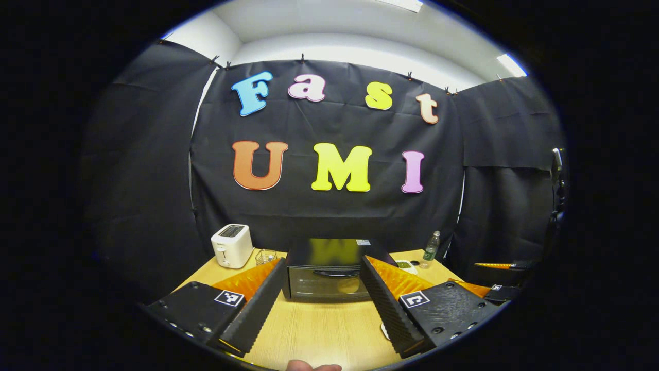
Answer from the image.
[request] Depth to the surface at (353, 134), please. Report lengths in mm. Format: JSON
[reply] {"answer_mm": 878}
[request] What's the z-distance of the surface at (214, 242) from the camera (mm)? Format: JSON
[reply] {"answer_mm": 478}
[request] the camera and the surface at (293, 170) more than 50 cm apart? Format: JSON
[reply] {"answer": true}
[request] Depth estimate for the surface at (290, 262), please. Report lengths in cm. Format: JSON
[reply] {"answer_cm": 39.6}
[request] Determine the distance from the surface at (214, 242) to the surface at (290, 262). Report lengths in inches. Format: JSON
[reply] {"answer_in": 13.2}
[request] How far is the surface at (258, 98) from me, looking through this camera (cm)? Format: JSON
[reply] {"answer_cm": 76.1}
